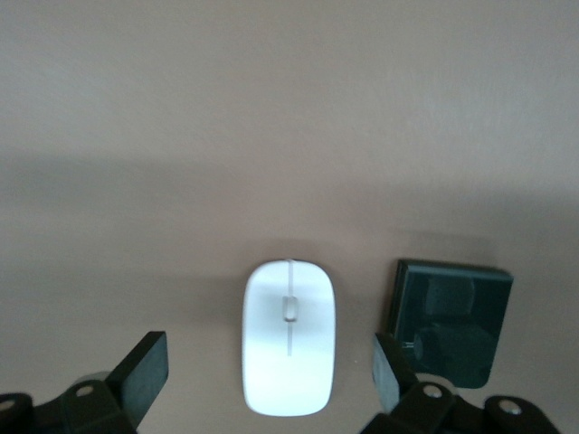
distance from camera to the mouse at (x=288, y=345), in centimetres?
It's roughly 21.0 cm from the lens.
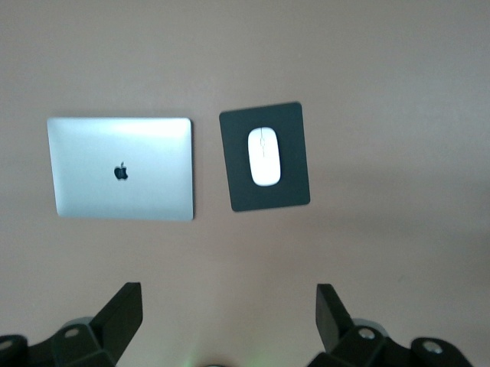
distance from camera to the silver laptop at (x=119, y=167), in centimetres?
It's roughly 62.1 cm from the lens.
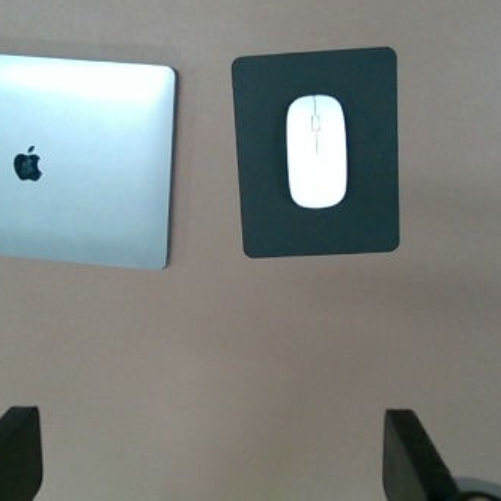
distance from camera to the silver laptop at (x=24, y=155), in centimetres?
It's roughly 61.1 cm from the lens.
